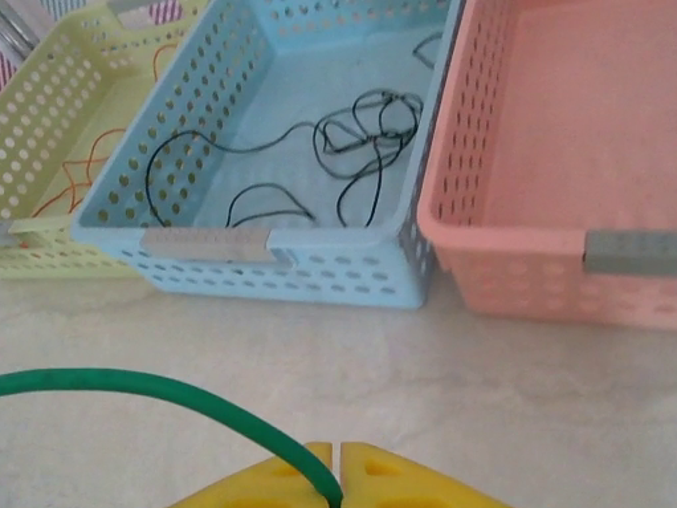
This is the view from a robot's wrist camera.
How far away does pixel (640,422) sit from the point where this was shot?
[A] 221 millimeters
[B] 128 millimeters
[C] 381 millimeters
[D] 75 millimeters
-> [A]
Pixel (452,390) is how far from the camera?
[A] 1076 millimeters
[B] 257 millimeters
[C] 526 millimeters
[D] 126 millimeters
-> [B]
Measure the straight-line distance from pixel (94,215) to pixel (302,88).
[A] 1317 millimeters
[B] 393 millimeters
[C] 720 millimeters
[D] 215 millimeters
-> [D]
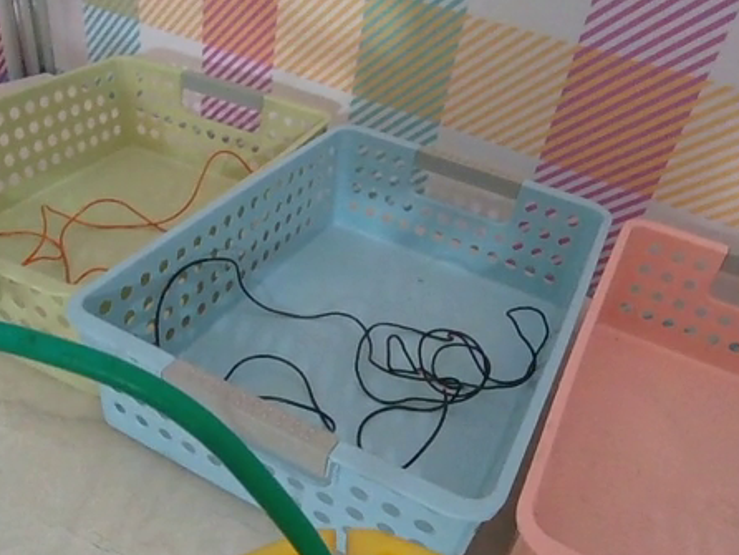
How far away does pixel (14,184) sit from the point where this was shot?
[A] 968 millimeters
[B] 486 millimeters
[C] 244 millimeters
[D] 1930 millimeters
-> [B]
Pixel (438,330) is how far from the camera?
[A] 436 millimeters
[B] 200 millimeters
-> [A]
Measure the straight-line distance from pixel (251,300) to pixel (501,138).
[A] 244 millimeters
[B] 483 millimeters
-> [A]
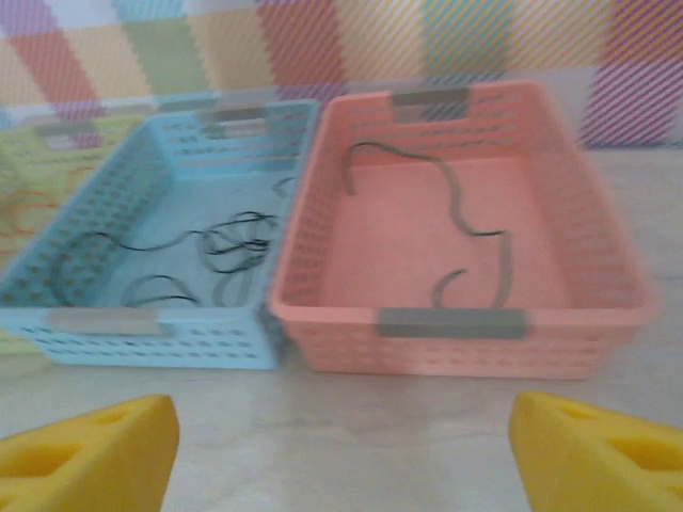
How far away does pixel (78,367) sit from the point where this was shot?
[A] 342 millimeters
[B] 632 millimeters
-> [A]
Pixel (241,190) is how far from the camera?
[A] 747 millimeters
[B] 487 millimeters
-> [B]
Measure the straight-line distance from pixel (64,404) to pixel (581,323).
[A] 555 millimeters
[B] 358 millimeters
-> [B]
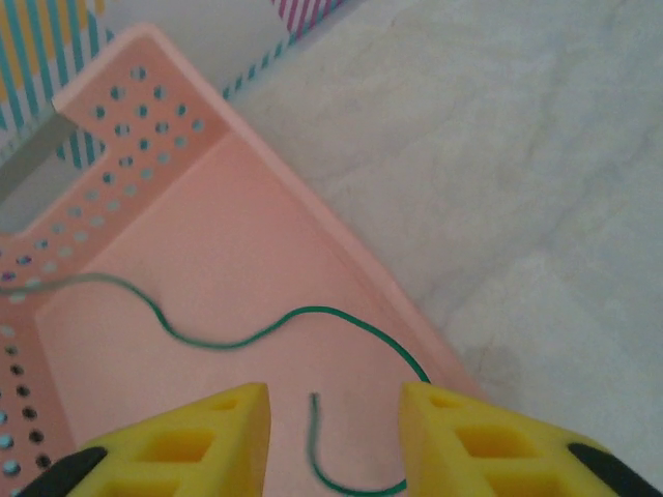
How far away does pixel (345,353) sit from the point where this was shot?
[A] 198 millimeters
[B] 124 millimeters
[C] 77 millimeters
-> [A]
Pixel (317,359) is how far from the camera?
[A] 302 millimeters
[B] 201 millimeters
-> [B]
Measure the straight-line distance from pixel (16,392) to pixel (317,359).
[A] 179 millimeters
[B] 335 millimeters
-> [A]
